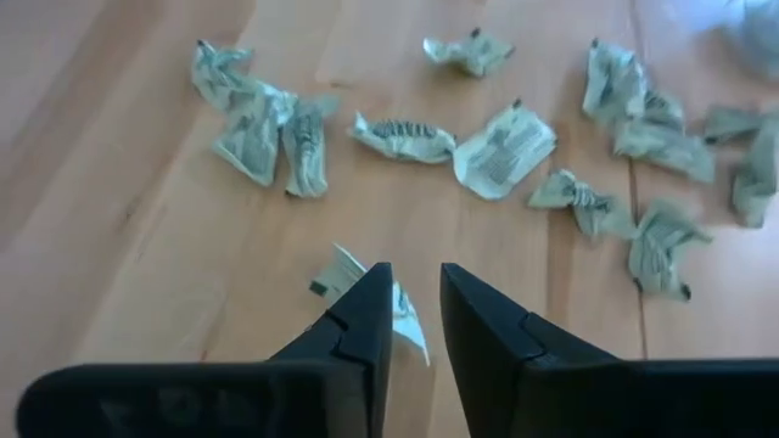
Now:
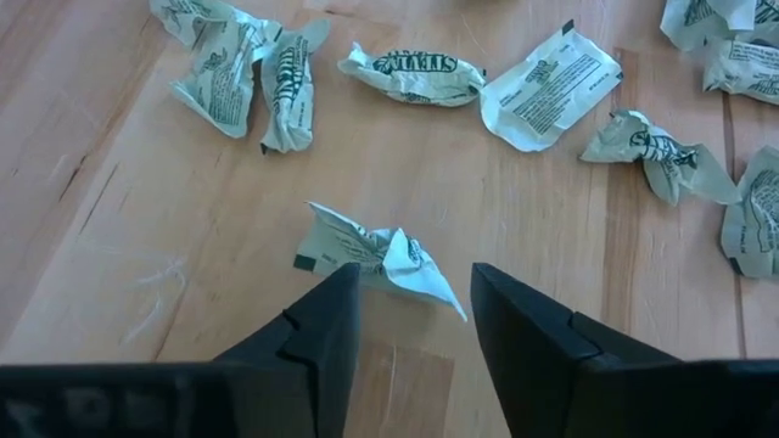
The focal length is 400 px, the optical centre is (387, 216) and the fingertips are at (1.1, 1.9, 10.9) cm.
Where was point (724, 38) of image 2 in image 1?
[627, 117]
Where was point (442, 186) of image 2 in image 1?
[426, 226]
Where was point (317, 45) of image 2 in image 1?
[328, 114]
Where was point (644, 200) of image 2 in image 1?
[575, 236]
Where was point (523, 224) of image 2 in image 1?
[487, 255]
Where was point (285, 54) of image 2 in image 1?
[302, 119]
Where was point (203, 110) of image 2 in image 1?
[240, 162]
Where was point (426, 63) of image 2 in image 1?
[412, 131]
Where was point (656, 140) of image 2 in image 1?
[580, 192]
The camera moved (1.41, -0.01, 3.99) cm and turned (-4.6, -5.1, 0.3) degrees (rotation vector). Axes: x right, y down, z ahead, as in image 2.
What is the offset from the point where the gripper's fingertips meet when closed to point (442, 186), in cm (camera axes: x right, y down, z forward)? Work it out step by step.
Match in image 1: (426, 226)
Lens distortion: small
Corrected for the turn = (426, 226) rotated by (4.6, 5.1, -0.3) degrees = (462, 193)
Parallax in x = 462 − 442 = 20 px
Pixels from centre = 462 − 387 = 75 px
Depth = (focal length × move right − pixels from centre × move ahead) / parallax = (400 × 1.41 − 75 × 3.99) / 20 = (564 − 299.25) / 20 = 264.75 / 20 = 13.2 cm
Right of the camera = (x − centre x) × depth / focal length = (442 − 387) × 13.2 / 400 = 1.8 cm
Down from the camera = (y − centre y) × depth / focal length = (186 − 216) × 13.2 / 400 = -1.0 cm
Offset = (right, down, depth) − fingertips = (1.8, -1.0, 13.2) − (1.1, 1.9, 10.9) = (0.7, -2.9, 2.3) cm
Is that point where the fingertips would close? no
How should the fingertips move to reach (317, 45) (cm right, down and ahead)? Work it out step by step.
Match in image 1: (328, 114)
Lens distortion: small
Corrected for the turn = (328, 114) rotated by (4.6, 5.1, -0.3) degrees = (362, 80)
Parallax in x = 362 − 317 = 45 px
Pixels from centre = 362 − 387 = -25 px
Depth = (focal length × move right − pixels from centre × move ahead) / parallax = (400 × 1.41 − (-25) × 3.99) / 45 = (564 − (-99.75)) / 45 = 663.75 / 45 = 14.8 cm
Right of the camera = (x − centre x) × depth / focal length = (317 − 387) × 14.8 / 400 = -2.6 cm
Down from the camera = (y − centre y) × depth / focal length = (45 − 216) × 14.8 / 400 = -6.3 cm
Offset = (right, down, depth) − fingertips = (-2.6, -6.3, 14.8) − (1.1, 1.9, 10.9) = (-3.7, -8.2, 3.9) cm
Is that point where the fingertips would close? no
